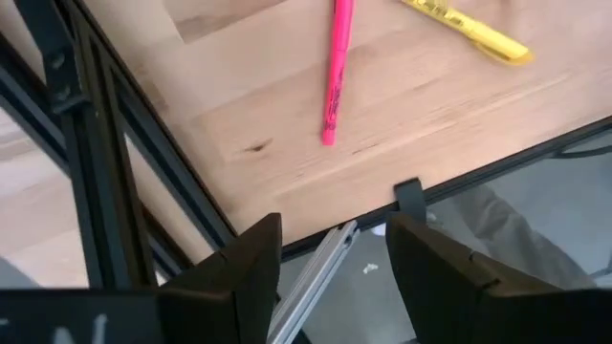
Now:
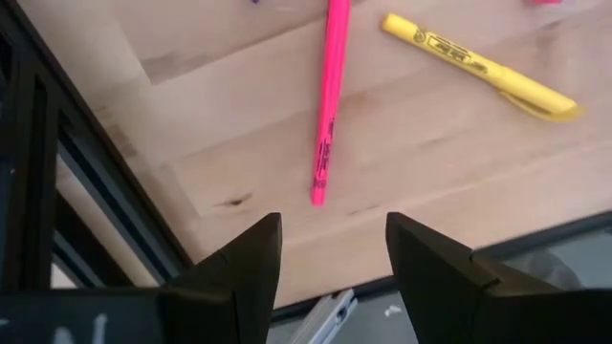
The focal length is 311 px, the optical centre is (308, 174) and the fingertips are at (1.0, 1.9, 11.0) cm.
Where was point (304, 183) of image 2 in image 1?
[315, 128]
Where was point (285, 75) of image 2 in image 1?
[300, 31]
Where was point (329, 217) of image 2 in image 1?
[336, 156]
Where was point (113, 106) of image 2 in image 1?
[148, 64]
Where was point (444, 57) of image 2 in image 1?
[429, 14]
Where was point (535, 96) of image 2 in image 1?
[498, 44]
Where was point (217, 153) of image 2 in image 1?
[241, 104]
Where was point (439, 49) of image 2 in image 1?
[426, 6]
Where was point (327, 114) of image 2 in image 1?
[337, 64]
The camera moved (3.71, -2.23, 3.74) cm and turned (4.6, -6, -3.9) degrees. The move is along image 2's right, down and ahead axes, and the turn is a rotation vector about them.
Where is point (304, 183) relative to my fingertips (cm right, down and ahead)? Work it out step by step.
Match in image 1: (315, 128)
Lens distortion: small
Corrected for the turn = (315, 128) rotated by (-4.6, 6, 3.9) degrees = (350, 155)
Disparity in x = 350 - 304 = 46 px
Pixels from centre = 350 - 308 = 42 px
Depth = (focal length * move right - pixels from centre * move ahead) / disparity = (311 * 3.71 - 42 * 3.74) / 46 = (1153.81 - 157.08) / 46 = 996.73 / 46 = 21.7 cm
Right of the camera = (x - centre x) * depth / focal length = (304 - 308) * 21.7 / 311 = -0.3 cm
Down from the camera = (y - centre y) * depth / focal length = (183 - 174) * 21.7 / 311 = 0.6 cm
From the fingertips = (right, down, depth) - fingertips = (-0.3, 0.6, 21.7) - (1.0, 1.9, 11.0) = (-1.3, -1.3, 10.7) cm
Would the fingertips close on that exact spot? no
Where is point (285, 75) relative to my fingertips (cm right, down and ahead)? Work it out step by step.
Match in image 1: (300, 31)
Lens distortion: small
Corrected for the turn = (300, 31) rotated by (-4.6, 6, 3.9) degrees = (341, 61)
Disparity in x = 341 - 285 = 56 px
Pixels from centre = 341 - 308 = 33 px
Depth = (focal length * move right - pixels from centre * move ahead) / disparity = (311 * 3.71 - 33 * 3.74) / 56 = (1153.81 - 123.42) / 56 = 1030.39 / 56 = 18.4 cm
Right of the camera = (x - centre x) * depth / focal length = (285 - 308) * 18.4 / 311 = -1.4 cm
Down from the camera = (y - centre y) * depth / focal length = (75 - 174) * 18.4 / 311 = -5.9 cm
From the fingertips = (right, down, depth) - fingertips = (-1.4, -5.9, 18.4) - (1.0, 1.9, 11.0) = (-2.4, -7.8, 7.4) cm
Would the fingertips close on that exact spot? no
